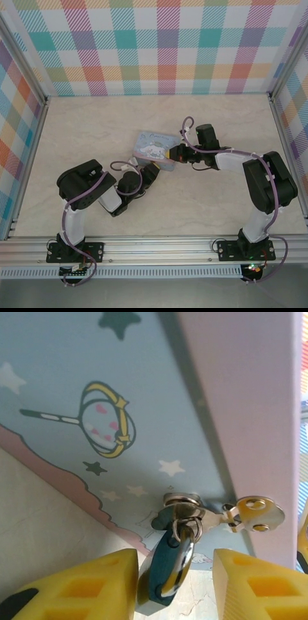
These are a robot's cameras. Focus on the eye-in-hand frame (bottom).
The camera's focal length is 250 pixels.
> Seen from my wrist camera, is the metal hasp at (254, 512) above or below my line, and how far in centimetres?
2.9 up
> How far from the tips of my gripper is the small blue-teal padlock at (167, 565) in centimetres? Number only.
1.6
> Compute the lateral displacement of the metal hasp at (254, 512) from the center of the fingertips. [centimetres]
2.2 right
